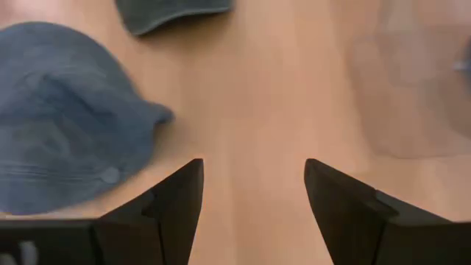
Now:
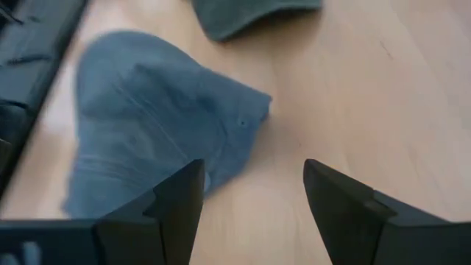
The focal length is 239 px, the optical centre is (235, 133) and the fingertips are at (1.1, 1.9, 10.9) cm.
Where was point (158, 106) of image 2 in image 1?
[72, 111]
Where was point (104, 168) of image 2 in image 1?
[25, 172]
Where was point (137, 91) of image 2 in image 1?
[49, 98]
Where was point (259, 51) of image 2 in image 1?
[172, 49]
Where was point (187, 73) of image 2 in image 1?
[91, 87]
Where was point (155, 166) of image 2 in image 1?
[74, 165]
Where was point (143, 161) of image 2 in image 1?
[63, 162]
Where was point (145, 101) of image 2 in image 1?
[58, 106]
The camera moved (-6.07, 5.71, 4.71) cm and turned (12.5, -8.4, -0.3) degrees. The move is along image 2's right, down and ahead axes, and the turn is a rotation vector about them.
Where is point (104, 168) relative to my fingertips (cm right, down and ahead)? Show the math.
Same point in image 1: (25, 172)
Lens distortion: small
Without the rotation = (25, 172) rotated by (-12.5, 8.4, 0.3) degrees = (71, 220)
Shift in y = 220 - 168 = 52 px
Pixels from centre = 220 - 133 = 87 px
Depth = (focal length * move down - pixels from centre * move ahead) / shift = (239 * 5.71 - 87 * 4.71) / 52 = (1364.69 - 409.77) / 52 = 954.92 / 52 = 18.4 cm
Right of the camera = (x - centre x) * depth / focal length = (104 - 235) * 18.4 / 239 = -10.1 cm
Down from the camera = (y - centre y) * depth / focal length = (168 - 133) * 18.4 / 239 = 2.7 cm
From the fingertips = (right, down, depth) - fingertips = (-10.1, 2.7, 18.4) - (1.1, 1.9, 10.9) = (-11.2, 0.8, 7.5) cm
Would the fingertips close on that exact spot? no
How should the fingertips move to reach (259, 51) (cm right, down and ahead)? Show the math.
Same point in image 1: (172, 49)
Lens distortion: small
Without the rotation = (172, 49) rotated by (-12.5, 8.4, 0.3) degrees = (211, 105)
Shift in y = 105 - 51 = 54 px
Pixels from centre = 105 - 133 = -28 px
Depth = (focal length * move down - pixels from centre * move ahead) / shift = (239 * 5.71 - (-28) * 4.71) / 54 = (1364.69 - (-131.88)) / 54 = 1496.57 / 54 = 27.7 cm
Right of the camera = (x - centre x) * depth / focal length = (259 - 235) * 27.7 / 239 = 2.8 cm
Down from the camera = (y - centre y) * depth / focal length = (51 - 133) * 27.7 / 239 = -9.5 cm
From the fingertips = (right, down, depth) - fingertips = (2.8, -9.5, 27.7) - (1.1, 1.9, 10.9) = (1.7, -11.4, 16.8) cm
Would the fingertips close on that exact spot? no
